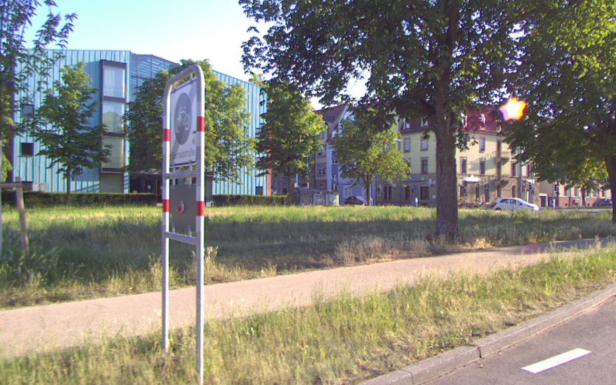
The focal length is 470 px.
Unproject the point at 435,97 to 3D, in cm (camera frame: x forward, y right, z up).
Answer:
(1182, 315, 227)

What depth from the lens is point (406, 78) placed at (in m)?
8.52

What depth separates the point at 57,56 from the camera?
23.9ft

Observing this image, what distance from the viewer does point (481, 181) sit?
76323mm

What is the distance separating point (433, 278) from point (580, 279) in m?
2.62

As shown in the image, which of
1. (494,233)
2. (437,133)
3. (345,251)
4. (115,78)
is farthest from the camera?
(115,78)

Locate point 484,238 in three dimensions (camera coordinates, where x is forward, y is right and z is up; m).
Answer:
(12.48, 4.56, -1.14)

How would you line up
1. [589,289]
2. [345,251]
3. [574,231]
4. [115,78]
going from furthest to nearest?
1. [115,78]
2. [574,231]
3. [345,251]
4. [589,289]

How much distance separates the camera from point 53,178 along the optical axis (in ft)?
133

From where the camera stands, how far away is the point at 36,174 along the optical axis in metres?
39.7

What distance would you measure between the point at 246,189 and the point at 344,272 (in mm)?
45830

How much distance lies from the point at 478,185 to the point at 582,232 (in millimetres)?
63153

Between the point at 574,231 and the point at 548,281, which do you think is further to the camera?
the point at 574,231

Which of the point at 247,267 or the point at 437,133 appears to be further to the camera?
the point at 437,133

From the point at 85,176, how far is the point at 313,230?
35074mm

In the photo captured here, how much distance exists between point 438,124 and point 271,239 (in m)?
5.05

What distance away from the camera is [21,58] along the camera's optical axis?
6366 millimetres

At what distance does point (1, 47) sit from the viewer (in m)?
6.42

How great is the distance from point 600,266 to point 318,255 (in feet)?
16.2

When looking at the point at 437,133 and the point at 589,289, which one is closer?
the point at 589,289

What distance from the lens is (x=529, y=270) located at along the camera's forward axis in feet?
25.6

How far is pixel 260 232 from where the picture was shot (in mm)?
12910

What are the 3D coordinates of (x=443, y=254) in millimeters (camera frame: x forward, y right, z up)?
(10056, 2831, -1252)
